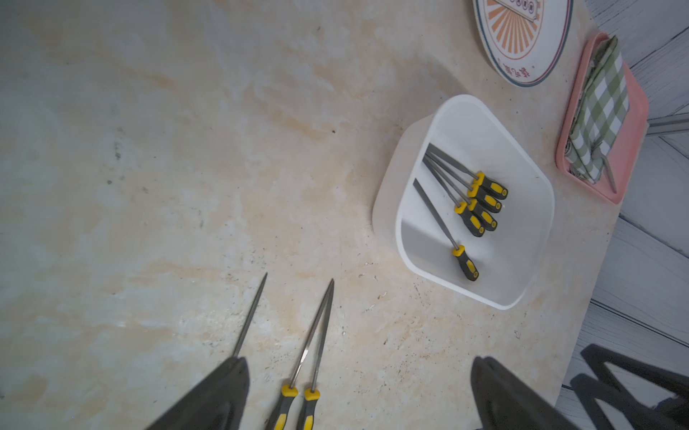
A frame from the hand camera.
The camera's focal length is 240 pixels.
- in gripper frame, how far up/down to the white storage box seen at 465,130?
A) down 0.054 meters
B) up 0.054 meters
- B)
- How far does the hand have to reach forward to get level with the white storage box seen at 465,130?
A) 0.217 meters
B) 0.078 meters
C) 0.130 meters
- A)
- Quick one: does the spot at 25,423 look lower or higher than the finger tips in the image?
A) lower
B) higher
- A)
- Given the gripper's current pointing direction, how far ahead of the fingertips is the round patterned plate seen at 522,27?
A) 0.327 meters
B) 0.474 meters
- A)
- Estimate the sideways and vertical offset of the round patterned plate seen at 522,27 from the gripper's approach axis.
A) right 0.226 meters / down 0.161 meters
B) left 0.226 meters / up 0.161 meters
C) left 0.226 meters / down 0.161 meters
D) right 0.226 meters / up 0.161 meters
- D)
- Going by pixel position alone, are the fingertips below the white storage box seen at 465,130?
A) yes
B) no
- A)
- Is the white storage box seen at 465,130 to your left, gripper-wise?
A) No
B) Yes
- A)
